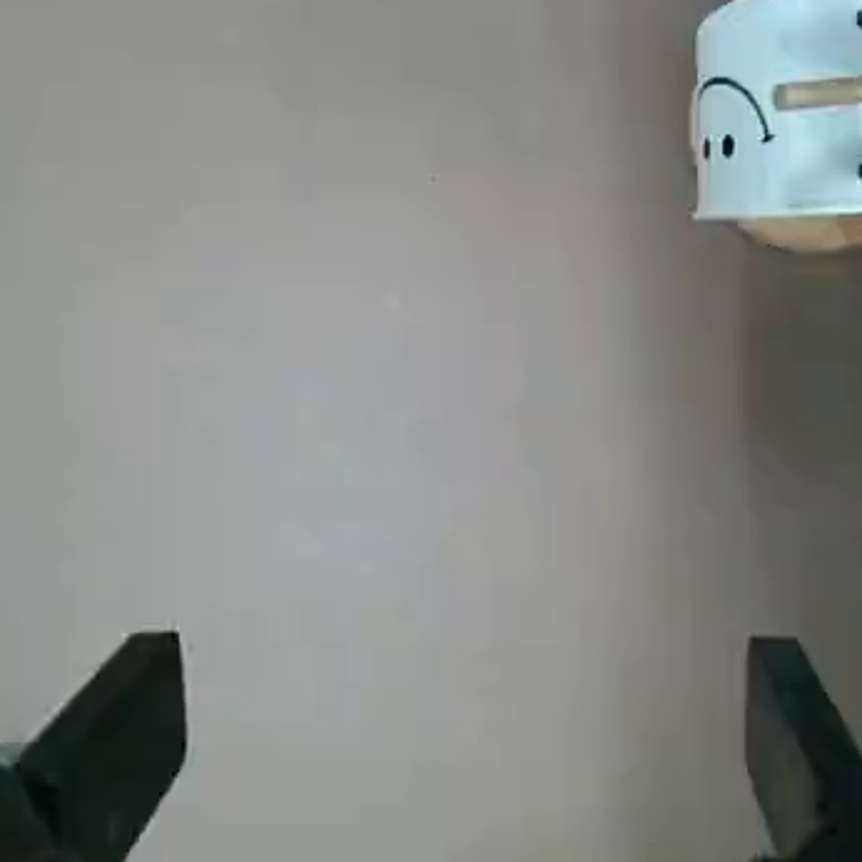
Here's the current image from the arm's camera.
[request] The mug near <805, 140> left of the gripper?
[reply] no
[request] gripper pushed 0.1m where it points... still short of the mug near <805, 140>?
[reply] yes
